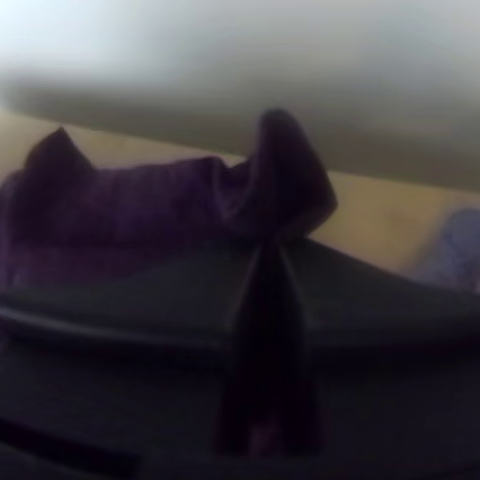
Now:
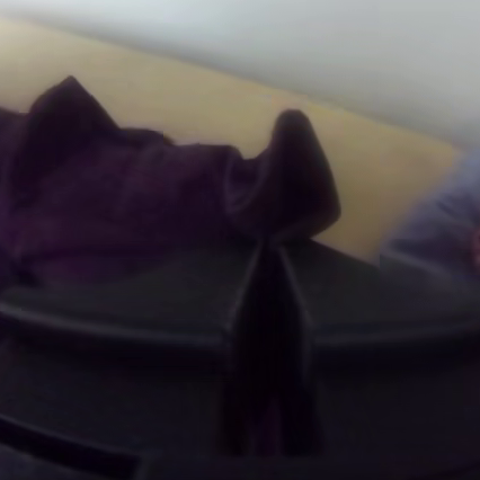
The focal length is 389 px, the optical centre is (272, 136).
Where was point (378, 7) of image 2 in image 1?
[352, 26]
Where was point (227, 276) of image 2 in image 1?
on the gripper
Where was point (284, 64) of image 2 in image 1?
[267, 93]
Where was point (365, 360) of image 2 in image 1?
on the gripper
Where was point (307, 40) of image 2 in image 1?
[285, 67]
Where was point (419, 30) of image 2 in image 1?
[400, 43]
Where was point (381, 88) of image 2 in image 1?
[370, 103]
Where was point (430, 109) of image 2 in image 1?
[424, 116]
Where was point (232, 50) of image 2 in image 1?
[213, 85]
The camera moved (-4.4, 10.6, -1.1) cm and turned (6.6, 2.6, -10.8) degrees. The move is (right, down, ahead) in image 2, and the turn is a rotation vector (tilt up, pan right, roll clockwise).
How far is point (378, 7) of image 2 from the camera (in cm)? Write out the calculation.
In image 1: (352, 26)
Lens distortion: too large to triangulate
Estimated depth ≈ 47.3 cm
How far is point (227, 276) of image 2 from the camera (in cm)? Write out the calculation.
In image 1: it moves with the camera, so can't triangulate
Estimated depth ≈ 6.3 cm
